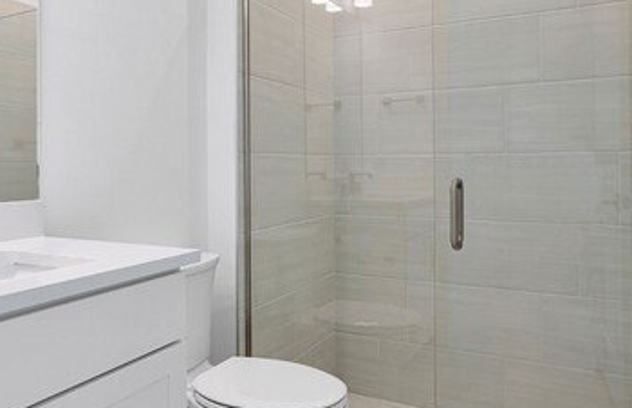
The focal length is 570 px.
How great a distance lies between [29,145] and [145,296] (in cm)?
87

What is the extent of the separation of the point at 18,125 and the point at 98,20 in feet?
1.45

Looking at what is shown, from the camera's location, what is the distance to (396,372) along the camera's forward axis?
227 centimetres

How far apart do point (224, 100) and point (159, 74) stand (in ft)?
0.87

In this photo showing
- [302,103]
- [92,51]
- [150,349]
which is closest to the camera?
[150,349]

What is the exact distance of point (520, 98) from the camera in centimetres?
192

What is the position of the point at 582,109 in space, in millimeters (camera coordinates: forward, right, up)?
(1853, 852, 307)

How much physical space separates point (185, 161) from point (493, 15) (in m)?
1.18

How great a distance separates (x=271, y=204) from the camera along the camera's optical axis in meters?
2.20

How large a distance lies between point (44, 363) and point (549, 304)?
1586 millimetres

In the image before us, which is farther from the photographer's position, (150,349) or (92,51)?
(92,51)

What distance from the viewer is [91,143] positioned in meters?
1.91

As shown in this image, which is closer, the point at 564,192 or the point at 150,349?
the point at 150,349

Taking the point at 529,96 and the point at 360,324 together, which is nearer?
the point at 529,96

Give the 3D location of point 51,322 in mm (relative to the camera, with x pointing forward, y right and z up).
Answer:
(1044, -485, -215)

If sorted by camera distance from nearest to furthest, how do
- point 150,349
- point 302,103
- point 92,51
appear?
1. point 150,349
2. point 92,51
3. point 302,103

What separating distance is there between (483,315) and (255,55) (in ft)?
4.09

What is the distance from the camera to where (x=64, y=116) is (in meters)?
1.90

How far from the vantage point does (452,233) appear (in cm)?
206

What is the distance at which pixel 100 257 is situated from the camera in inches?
55.5

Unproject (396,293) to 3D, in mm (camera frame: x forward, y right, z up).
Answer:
(2260, 308, -342)

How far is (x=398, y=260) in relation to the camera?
88.2 inches

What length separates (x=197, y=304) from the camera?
180 centimetres
